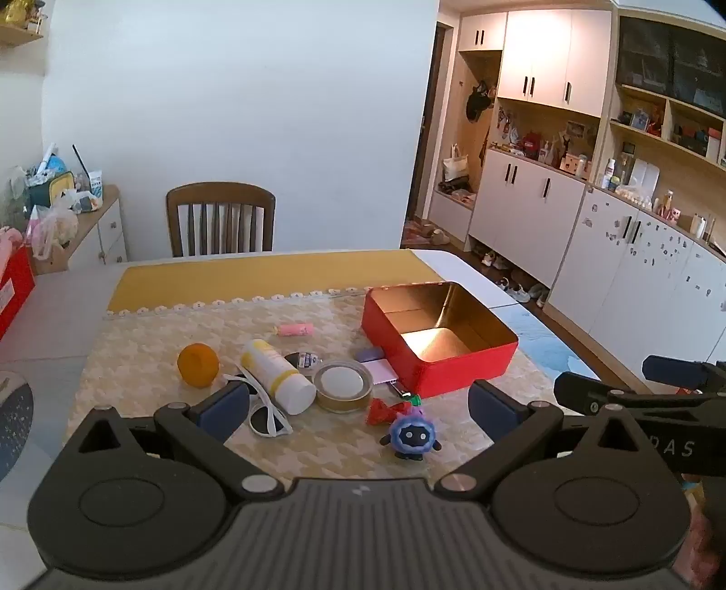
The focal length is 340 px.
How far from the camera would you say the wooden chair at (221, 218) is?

126.8 cm

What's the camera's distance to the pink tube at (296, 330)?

50.8 cm

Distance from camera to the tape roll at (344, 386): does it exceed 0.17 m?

Yes

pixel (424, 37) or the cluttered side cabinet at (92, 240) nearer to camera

The cluttered side cabinet at (92, 240)

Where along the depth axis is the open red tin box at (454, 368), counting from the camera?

42.1 cm

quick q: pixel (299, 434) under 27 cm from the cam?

No

